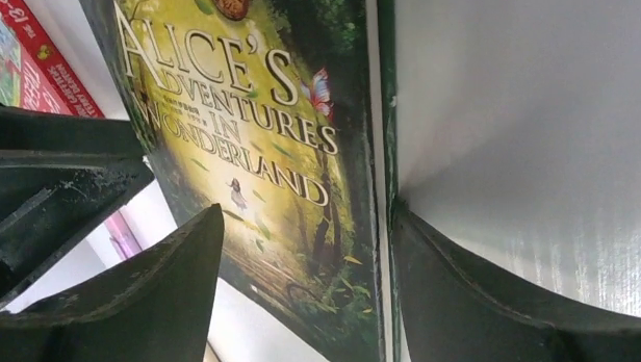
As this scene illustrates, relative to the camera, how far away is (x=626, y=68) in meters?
0.084

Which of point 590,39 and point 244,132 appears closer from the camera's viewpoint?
point 590,39

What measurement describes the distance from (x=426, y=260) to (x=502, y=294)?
29 millimetres

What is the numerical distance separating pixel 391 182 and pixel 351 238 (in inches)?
1.06

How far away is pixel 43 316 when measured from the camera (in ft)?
0.205

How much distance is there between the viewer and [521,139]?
0.349 feet

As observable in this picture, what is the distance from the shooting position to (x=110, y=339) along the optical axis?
0.065 meters

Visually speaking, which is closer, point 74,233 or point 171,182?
point 74,233

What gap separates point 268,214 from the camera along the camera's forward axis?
183 mm

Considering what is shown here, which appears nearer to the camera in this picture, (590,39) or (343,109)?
(590,39)

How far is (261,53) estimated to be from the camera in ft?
0.427

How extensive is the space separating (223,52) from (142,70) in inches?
2.54

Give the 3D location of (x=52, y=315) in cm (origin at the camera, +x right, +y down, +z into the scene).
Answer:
(-3.9, 1.9, 6.4)

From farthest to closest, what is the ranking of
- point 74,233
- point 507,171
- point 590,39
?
point 74,233 → point 507,171 → point 590,39

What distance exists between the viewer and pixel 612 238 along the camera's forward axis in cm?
10.6

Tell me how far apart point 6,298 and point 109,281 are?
12.7 cm

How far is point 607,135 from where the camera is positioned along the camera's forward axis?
0.093 metres

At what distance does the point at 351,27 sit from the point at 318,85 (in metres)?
0.022

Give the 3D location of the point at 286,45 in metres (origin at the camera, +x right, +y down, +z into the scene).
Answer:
(-0.009, -0.037, 0.122)

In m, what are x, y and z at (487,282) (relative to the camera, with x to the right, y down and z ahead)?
(0.032, 0.019, 0.087)

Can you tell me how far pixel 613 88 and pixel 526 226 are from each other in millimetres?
44

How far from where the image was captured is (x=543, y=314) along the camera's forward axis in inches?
2.74

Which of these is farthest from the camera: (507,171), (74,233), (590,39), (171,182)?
(171,182)
